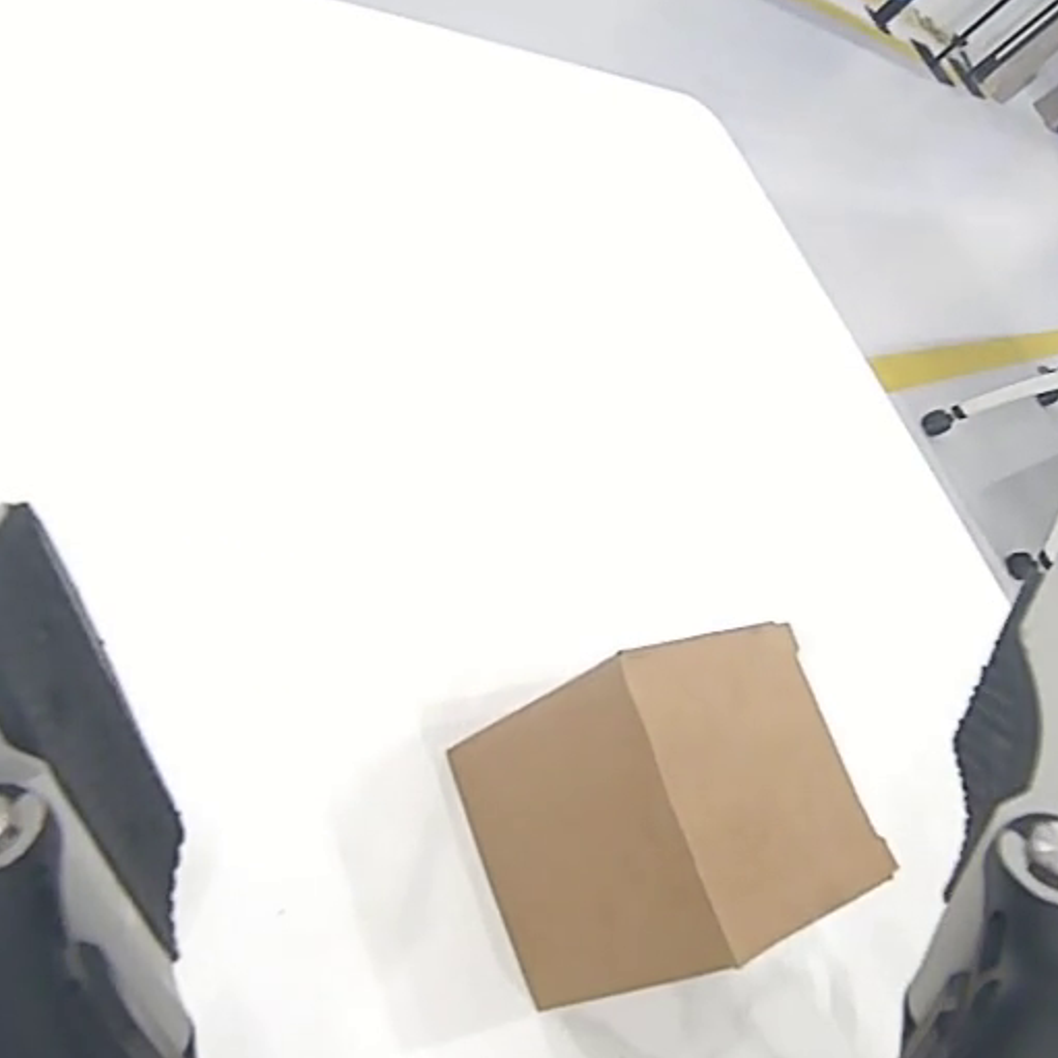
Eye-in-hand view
**What's the actual width across the brown cardboard carton at (665, 812)? Answer in centimeters. A rough figure will do.**
I'd put it at 11 cm.

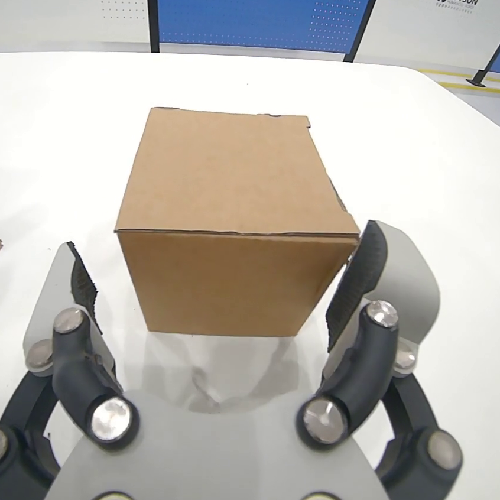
**What's the actual width across the cardboard box at (235, 229)? Answer in centimeters. A rough figure will do.**
I'd put it at 8 cm.

